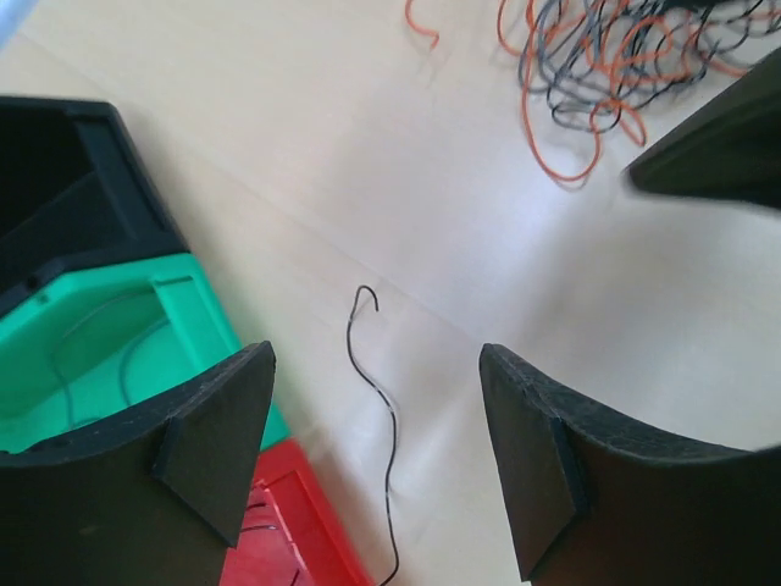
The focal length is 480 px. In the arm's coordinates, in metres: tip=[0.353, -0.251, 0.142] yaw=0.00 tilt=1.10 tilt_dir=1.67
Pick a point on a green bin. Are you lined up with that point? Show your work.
Green bin: pixel (109, 354)
Where the gripper would land if lowered straight down: (428, 371)
Gap right in the image ≈ -0.201 m
Gap up in the image ≈ 0.013 m
Image right, in the arm's axes = (cos(yaw), sin(yaw)) = (cos(0.00), sin(0.00)) = (1.000, 0.000)
Image up, in the arm's axes = (-sin(yaw), cos(yaw)) = (0.000, 1.000)
Move = gap right × image right + gap up × image up = -0.201 × (1.000, 0.000) + 0.013 × (0.000, 1.000) = (-0.201, 0.013) m
New position = tip + move = (0.353, -0.251) + (-0.201, 0.013) = (0.152, -0.238) m
Length of the move = √((-0.201)² + 0.013²) = 0.201 m
Lined up (within 0.02 m)? 0.201 ≥ 0.02, so no
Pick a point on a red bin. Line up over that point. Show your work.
Red bin: pixel (286, 537)
Where the gripper would land if lowered straight down: (428, 371)
Gap right in the image ≈ -0.064 m
Gap up in the image ≈ -0.079 m
Image right, in the arm's axes = (cos(yaw), sin(yaw)) = (cos(0.00), sin(0.00)) = (1.000, 0.000)
Image up, in the arm's axes = (-sin(yaw), cos(yaw)) = (0.000, 1.000)
Move = gap right × image right + gap up × image up = -0.064 × (1.000, 0.000) + (-0.079) × (0.000, 1.000) = (-0.064, -0.079) m
New position = tip + move = (0.353, -0.251) + (-0.064, -0.079) = (0.289, -0.330) m
Length of the move = √((-0.064)² + (-0.079)²) = 0.102 m
Lined up before the move (within 0.02 m)? 0.102 ≥ 0.02, so no
